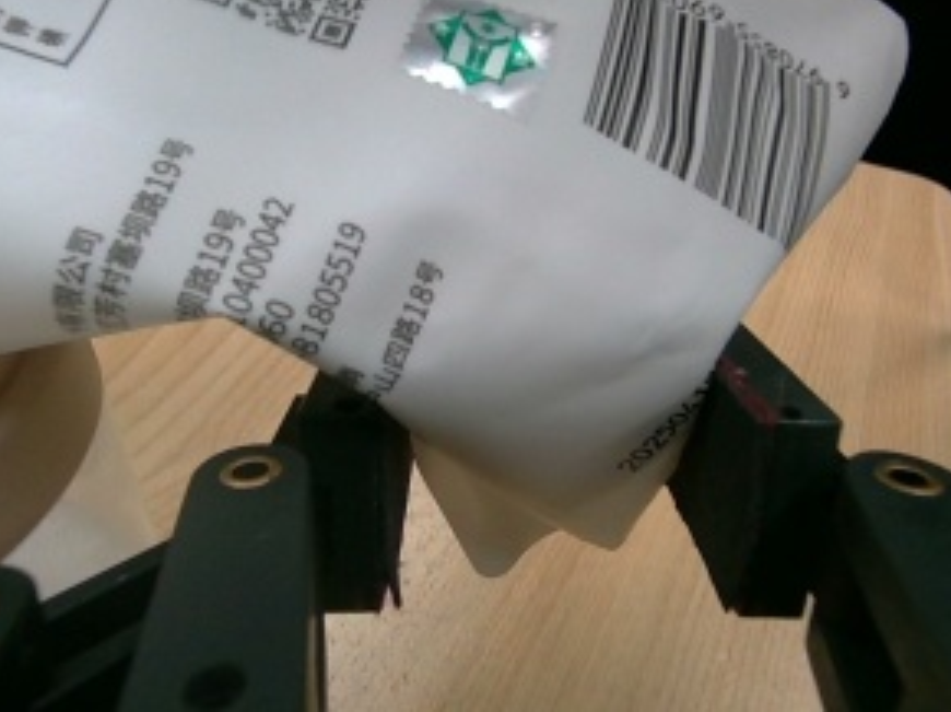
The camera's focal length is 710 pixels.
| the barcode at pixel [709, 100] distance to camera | 3.1in |
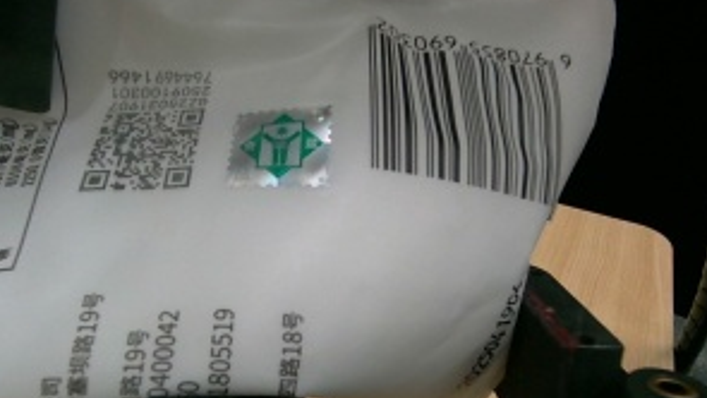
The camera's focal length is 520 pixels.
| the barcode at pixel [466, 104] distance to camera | 3.0in |
